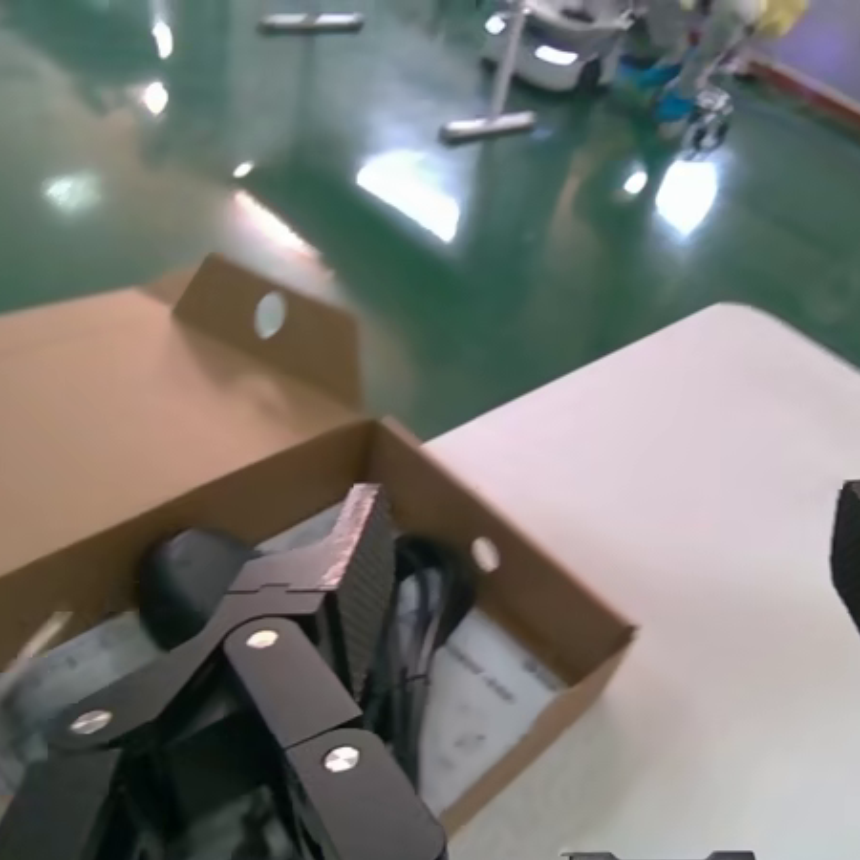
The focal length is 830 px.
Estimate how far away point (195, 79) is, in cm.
269.9
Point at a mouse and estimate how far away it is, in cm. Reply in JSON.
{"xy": [192, 576], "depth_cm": 34.3}
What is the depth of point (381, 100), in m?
3.01
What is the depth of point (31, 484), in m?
0.34
